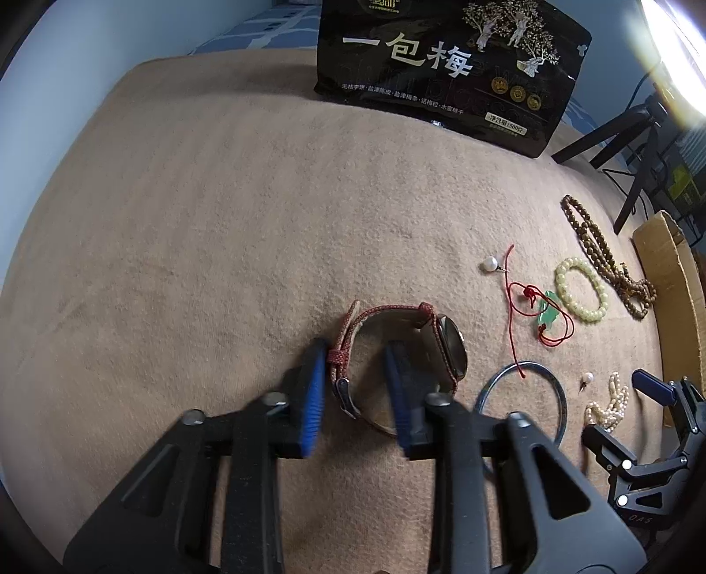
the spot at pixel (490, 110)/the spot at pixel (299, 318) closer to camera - the spot at pixel (299, 318)
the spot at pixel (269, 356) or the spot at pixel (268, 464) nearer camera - the spot at pixel (268, 464)
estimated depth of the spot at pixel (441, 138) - 198 mm
